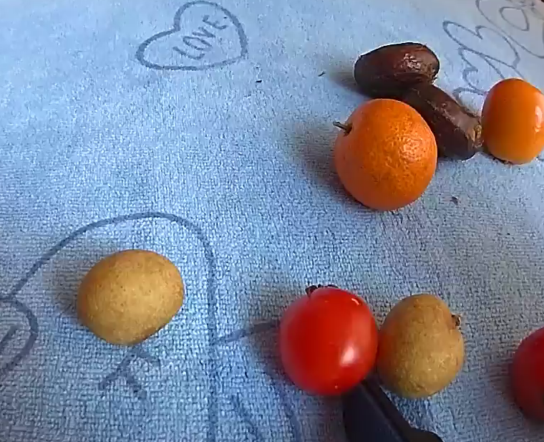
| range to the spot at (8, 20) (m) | 0.226 |
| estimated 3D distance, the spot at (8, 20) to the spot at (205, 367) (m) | 0.253 |
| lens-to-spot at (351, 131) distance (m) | 0.151 |
